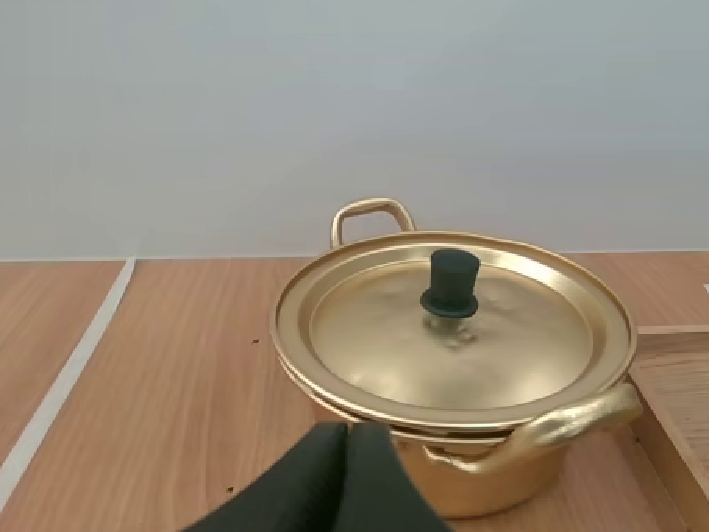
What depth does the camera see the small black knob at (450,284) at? approximately 27.2 centimetres
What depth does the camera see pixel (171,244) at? approximately 49.4 centimetres
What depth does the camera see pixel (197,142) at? approximately 45.4 centimetres
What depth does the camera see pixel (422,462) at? approximately 23.4 centimetres
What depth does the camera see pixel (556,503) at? approximately 27.3 centimetres
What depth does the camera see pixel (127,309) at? approximately 43.4 centimetres
